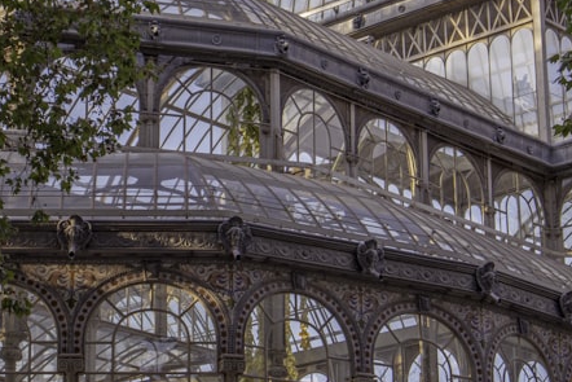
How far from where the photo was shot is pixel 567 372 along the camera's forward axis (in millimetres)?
33012

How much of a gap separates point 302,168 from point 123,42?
40.6 feet

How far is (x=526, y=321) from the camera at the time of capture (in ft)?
105

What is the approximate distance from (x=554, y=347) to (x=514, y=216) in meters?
9.99

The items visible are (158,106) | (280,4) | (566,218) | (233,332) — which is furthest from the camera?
(280,4)

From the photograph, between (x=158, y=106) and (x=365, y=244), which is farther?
(x=158, y=106)

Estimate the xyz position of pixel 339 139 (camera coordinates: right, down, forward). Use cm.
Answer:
(117, -113, 3786)

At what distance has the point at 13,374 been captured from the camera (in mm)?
26801

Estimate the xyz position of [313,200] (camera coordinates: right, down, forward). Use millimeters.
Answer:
(494, 160, 30862)

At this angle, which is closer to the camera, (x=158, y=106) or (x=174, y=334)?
(x=174, y=334)

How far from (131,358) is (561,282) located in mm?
10407

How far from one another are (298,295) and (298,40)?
8817 mm

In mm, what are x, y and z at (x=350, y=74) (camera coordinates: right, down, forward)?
(1392, -2532, 37640)

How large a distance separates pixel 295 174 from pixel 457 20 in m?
13.9

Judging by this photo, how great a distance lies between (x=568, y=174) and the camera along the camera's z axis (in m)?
43.0

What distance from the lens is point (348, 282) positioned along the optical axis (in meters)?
29.2

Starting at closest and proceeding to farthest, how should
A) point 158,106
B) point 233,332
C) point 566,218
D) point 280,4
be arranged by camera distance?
point 233,332 < point 158,106 < point 566,218 < point 280,4

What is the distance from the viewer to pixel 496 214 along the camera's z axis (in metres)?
41.9

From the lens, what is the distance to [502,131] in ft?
137

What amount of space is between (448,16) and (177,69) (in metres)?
14.1

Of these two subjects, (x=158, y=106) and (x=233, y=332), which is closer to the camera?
(x=233, y=332)

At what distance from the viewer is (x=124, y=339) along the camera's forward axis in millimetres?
27511

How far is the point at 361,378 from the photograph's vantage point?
28.6 meters
